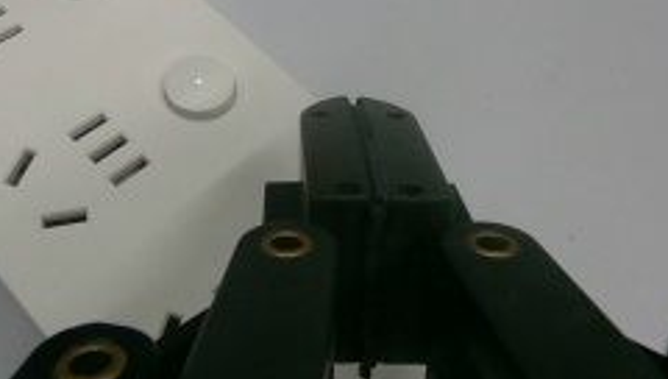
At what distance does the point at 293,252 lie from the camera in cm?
7.5

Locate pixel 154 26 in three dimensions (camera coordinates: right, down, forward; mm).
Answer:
(-39, -35, 128)

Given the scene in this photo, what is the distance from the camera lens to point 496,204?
158 millimetres

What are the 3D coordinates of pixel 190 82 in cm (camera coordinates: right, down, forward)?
(-2.9, -2.2, 12.1)

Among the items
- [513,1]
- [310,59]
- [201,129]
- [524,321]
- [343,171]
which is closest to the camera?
[524,321]

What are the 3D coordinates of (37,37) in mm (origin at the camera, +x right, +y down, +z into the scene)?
(-62, -32, 122)

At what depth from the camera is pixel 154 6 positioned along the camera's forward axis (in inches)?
5.16

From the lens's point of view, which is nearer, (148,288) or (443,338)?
(443,338)

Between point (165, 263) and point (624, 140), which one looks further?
point (624, 140)

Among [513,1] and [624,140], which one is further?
[513,1]

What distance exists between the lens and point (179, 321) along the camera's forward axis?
100 mm

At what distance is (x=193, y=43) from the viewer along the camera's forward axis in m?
0.13

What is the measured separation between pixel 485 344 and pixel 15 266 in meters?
0.08

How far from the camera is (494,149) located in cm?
16.7

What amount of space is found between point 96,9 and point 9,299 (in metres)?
0.07

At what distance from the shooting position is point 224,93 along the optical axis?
0.12 meters

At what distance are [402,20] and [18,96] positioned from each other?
0.371 feet

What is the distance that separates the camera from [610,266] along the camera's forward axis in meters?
0.15

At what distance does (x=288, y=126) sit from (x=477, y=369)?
6.8 cm

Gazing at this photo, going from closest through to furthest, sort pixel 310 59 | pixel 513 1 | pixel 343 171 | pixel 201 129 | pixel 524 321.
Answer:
pixel 524 321 < pixel 343 171 < pixel 201 129 < pixel 310 59 < pixel 513 1

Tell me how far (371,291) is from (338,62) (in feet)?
0.34

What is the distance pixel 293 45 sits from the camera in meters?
0.17
